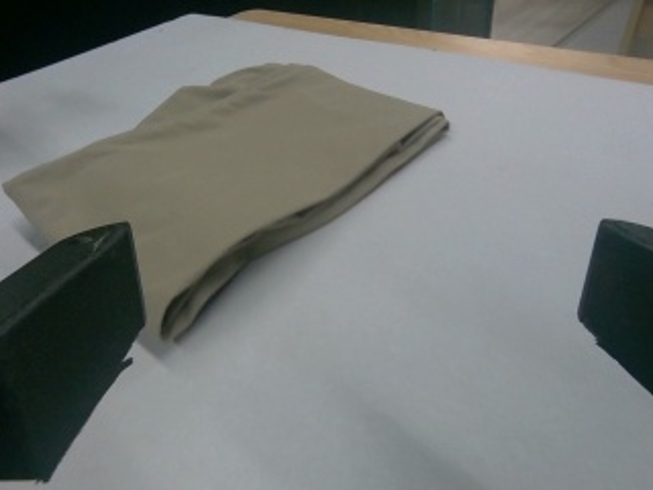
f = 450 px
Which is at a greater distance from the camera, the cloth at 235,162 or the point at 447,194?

the cloth at 235,162

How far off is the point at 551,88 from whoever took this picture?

~32.8 cm

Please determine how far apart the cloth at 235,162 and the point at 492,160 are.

~16.5 cm

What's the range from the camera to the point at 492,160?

~26.7 cm

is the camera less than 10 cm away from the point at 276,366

no

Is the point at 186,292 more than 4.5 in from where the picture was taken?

yes

